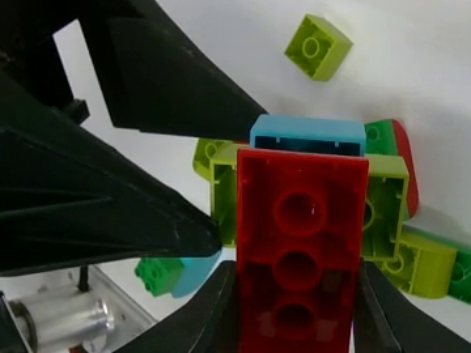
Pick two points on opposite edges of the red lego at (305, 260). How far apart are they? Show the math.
Physical size ≈ 3.1 cm
Edges: (238, 255), (357, 265)
Apparent size = √((357 − 238)² + (265 − 255)²) = 119 px
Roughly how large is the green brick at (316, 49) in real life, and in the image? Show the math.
Physical size ≈ 3.5 cm
Edges: (303, 70), (332, 25)
Apparent size = √((332 − 303)² + (70 − 25)²) = 54 px
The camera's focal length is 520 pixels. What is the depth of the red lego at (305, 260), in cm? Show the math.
Depth = focal length × physical size / apparent size = 520 × 3.1 / 119 = 13.5 cm
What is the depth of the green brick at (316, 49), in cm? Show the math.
Depth = focal length × physical size / apparent size = 520 × 3.5 / 54 = 33.7 cm
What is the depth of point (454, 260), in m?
0.312
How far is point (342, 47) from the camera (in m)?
0.338
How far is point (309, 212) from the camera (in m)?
0.130
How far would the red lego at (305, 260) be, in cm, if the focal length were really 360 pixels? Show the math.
Depth = focal length × physical size / apparent size = 360 × 3.1 / 119 = 9.4 cm
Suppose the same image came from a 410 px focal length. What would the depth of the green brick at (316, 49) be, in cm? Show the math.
Depth = focal length × physical size / apparent size = 410 × 3.5 / 54 = 26.6 cm
